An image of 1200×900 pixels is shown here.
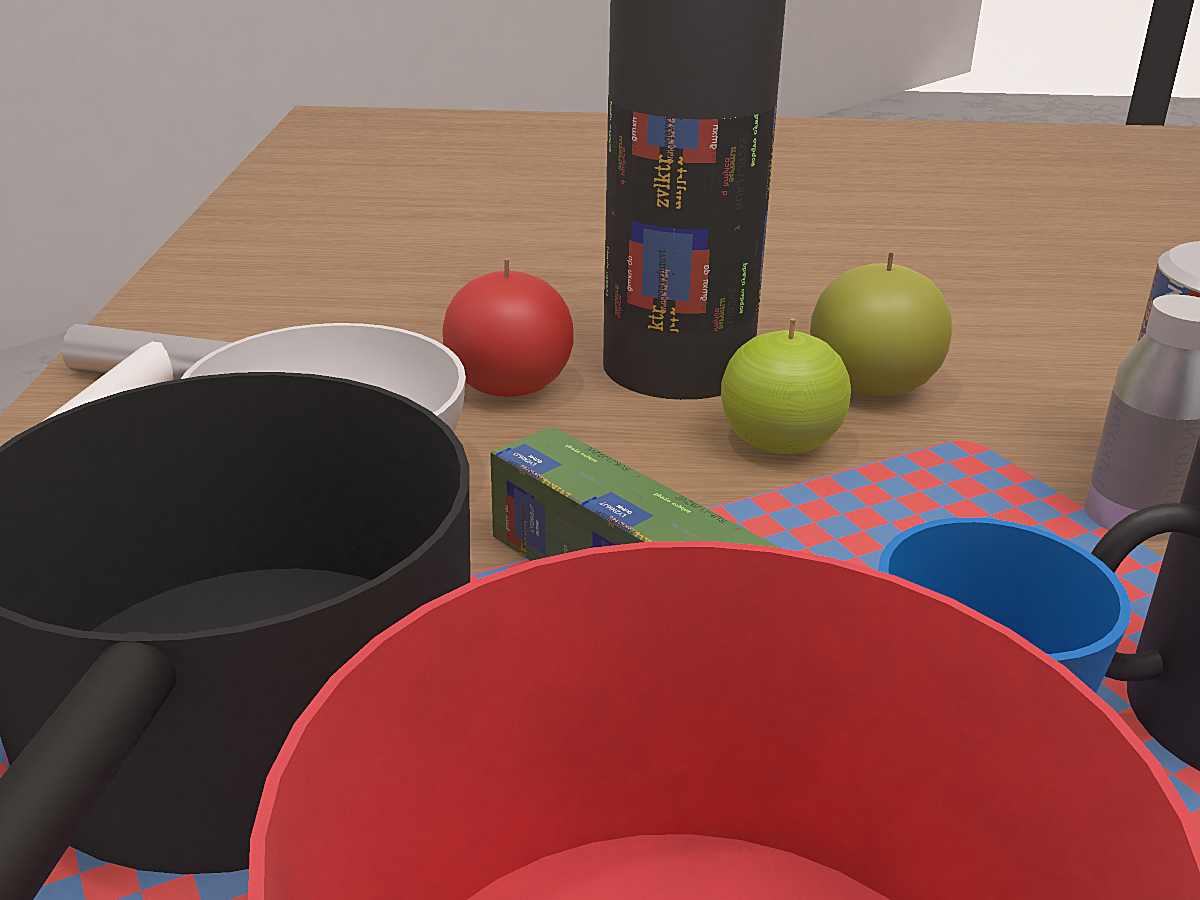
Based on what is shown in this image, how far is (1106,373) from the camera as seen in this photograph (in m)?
0.72

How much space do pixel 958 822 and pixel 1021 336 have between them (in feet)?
1.57

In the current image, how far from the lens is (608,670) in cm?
36.7

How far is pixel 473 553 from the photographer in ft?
1.80

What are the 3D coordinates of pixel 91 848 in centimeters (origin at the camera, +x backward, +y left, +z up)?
(-39.3, 16.2, -12.7)

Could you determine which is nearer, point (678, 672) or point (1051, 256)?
point (678, 672)

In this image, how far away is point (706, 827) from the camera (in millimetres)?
400

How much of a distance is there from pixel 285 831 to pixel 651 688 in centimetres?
13.3

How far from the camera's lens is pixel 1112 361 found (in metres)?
0.73

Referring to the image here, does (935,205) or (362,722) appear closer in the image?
(362,722)

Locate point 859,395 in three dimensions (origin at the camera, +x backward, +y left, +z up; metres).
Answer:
(-0.691, -0.145, 0.031)

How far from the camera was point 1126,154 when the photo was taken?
44.19 inches

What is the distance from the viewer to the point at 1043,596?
1.332 feet

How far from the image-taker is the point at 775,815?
0.39 m

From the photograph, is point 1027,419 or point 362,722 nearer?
point 362,722

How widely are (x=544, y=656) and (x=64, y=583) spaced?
0.22 m

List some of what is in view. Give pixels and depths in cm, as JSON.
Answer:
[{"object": "mug", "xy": [1167, 622], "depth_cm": 43.8}, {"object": "bottle", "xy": [1150, 417], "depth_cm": 54.0}]

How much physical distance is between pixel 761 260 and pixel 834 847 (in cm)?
36.5
